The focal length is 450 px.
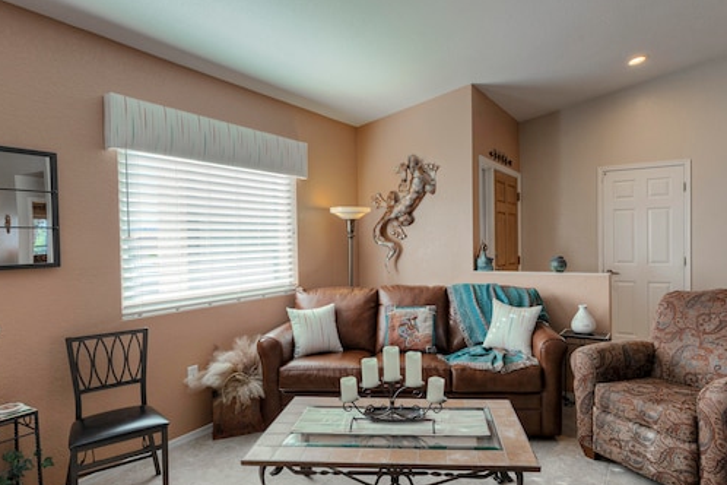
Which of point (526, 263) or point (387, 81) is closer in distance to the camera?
point (387, 81)

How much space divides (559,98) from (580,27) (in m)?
1.64

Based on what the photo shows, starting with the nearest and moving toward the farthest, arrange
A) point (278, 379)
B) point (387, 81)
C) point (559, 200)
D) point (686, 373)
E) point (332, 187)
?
1. point (686, 373)
2. point (278, 379)
3. point (387, 81)
4. point (332, 187)
5. point (559, 200)

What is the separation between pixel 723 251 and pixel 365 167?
3.65m

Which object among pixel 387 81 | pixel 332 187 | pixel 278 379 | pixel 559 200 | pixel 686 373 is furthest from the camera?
pixel 559 200

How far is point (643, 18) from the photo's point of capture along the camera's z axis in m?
3.15

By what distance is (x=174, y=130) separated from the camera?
298 centimetres

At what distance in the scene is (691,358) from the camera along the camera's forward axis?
242 cm

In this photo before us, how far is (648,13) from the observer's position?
3103 mm

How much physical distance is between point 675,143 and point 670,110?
1.14 feet

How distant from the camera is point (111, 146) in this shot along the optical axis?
2.70m

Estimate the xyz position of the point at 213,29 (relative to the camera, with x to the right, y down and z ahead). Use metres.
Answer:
(-0.84, -1.21, 2.71)

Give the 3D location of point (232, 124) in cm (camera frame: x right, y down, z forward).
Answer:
(-93, -84, 337)

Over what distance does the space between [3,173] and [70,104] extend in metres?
0.51

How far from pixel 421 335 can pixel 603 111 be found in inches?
135

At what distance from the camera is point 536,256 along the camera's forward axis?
5256 millimetres

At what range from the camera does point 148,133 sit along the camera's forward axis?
112 inches

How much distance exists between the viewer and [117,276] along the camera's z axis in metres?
2.76

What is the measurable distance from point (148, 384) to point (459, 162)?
2.91m

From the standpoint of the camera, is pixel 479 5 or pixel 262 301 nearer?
pixel 479 5

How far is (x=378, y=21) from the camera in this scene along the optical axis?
9.08ft

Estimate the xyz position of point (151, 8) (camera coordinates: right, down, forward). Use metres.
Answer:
(-1.08, -1.20, 2.46)

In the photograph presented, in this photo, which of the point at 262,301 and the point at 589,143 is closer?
the point at 262,301
